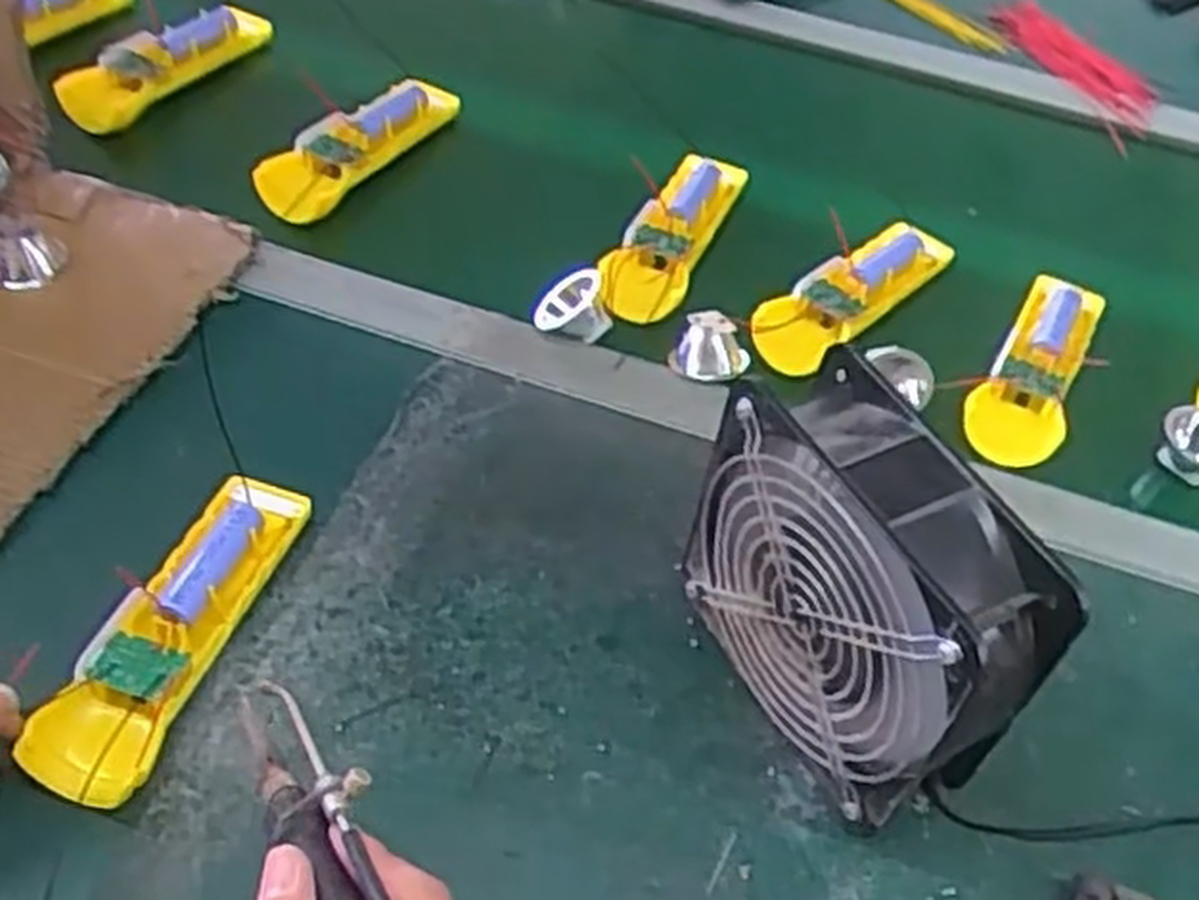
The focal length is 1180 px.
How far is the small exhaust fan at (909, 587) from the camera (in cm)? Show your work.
Edge pixels: (729, 389), (1030, 702)
Real size: about 17.8 cm
Size in the image = sqrt((1030 - 729)^2 + (702 - 389)^2) = 434 px
Distance = focal length * real size / size in the image = 1180 * 17.8 / 434 = 48.4 cm
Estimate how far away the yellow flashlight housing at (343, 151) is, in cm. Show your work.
Edge pixels: (268, 211), (437, 86)
Real size: about 13.8 cm
Size in the image = sqrt((437 - 268)^2 + (211 - 86)^2) = 210 px
Distance = focal length * real size / size in the image = 1180 * 13.8 / 210 = 77.5 cm
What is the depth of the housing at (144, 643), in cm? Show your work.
Edge pixels: (255, 480), (58, 796)
Real size: about 16.3 cm
Size in the image = sqrt((255 - 58)^2 + (796 - 480)^2) = 372 px
Distance = focal length * real size / size in the image = 1180 * 16.3 / 372 = 51.7 cm
